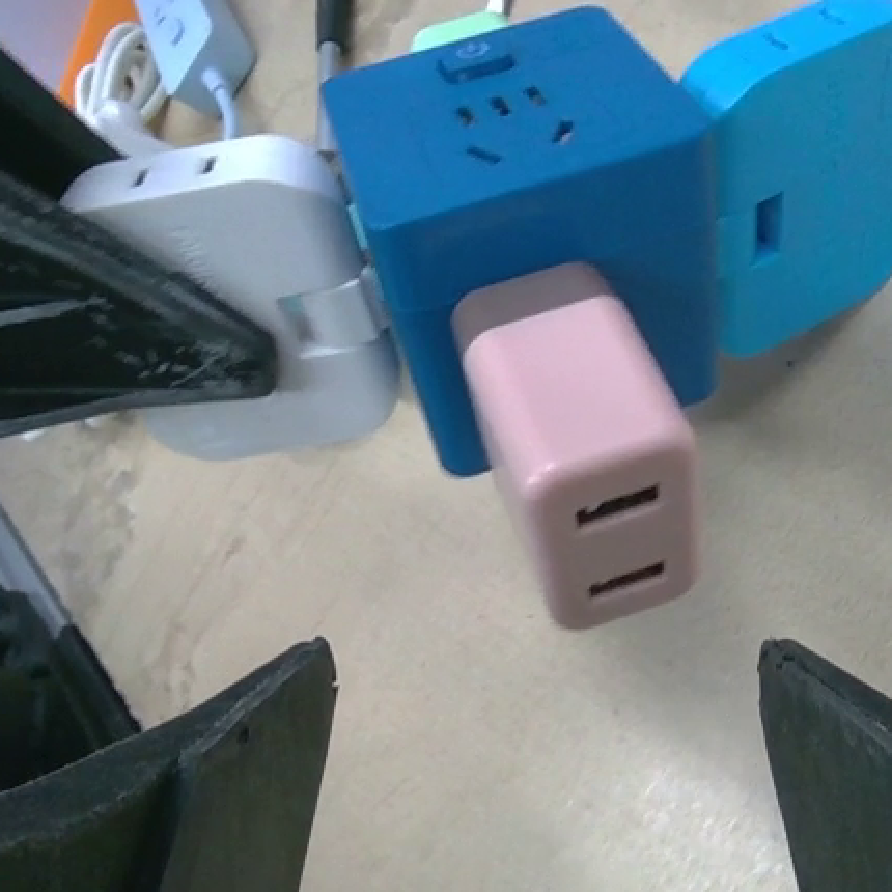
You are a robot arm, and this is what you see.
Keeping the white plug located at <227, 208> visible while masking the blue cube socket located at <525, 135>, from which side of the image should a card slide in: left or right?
right
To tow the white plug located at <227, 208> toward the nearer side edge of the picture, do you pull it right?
no
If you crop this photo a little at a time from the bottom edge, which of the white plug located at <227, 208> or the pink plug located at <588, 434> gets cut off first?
the pink plug
